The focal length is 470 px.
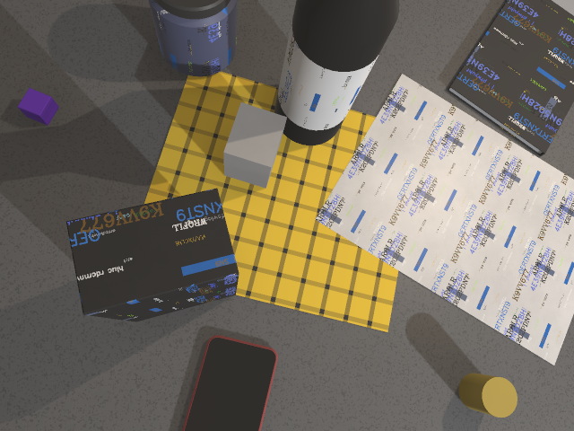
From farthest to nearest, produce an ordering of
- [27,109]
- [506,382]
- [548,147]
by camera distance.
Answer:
[548,147], [27,109], [506,382]

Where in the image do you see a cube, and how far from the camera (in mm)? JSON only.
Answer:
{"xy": [38, 106], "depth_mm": 463}

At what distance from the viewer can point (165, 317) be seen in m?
0.451

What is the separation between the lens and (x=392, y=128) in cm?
52.7

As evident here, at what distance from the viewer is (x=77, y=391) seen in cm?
42.7

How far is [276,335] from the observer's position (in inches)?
18.05

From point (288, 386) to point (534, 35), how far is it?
515 millimetres

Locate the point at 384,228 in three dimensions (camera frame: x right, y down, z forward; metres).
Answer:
(0.105, 0.014, 0.497)

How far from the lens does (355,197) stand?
502 millimetres

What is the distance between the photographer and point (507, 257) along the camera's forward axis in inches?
19.91

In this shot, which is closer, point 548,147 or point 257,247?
point 257,247

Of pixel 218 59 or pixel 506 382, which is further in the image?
pixel 218 59

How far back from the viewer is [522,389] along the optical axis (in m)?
0.473

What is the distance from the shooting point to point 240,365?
440 mm

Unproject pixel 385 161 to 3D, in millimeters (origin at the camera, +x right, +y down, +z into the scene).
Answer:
(110, -60, 516)

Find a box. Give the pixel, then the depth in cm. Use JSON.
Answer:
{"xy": [153, 258], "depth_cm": 29.6}

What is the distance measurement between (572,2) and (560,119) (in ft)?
5.468

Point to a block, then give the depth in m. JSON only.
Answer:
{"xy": [253, 145], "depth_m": 0.433}

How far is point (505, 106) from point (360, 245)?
0.818 ft

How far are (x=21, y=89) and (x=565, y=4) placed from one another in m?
2.028
